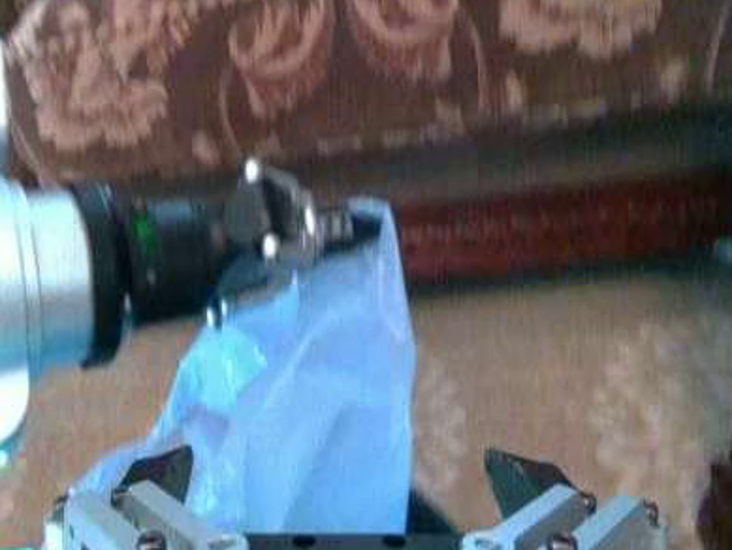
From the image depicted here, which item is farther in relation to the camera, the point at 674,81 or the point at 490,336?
the point at 490,336

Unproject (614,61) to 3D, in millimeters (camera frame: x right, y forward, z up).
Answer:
(292, 758, 190)

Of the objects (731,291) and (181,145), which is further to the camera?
(731,291)

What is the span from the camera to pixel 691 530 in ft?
2.27

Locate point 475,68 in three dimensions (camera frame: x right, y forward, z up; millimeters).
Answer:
(130, 759, 188)

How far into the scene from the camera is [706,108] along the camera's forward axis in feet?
2.91

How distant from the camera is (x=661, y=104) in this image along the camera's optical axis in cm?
77.8

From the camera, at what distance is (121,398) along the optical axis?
925 millimetres

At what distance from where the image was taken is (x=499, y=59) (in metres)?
0.76

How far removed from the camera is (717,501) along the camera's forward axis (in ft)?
2.10

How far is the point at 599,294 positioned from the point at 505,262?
0.609ft

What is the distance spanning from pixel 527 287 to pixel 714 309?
265 mm

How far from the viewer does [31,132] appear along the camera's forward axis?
785 millimetres

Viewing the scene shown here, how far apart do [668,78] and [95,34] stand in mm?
710

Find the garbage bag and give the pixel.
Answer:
(317, 370)

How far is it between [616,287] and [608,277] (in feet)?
0.07

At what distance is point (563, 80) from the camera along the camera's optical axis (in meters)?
0.76

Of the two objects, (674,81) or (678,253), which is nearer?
(674,81)
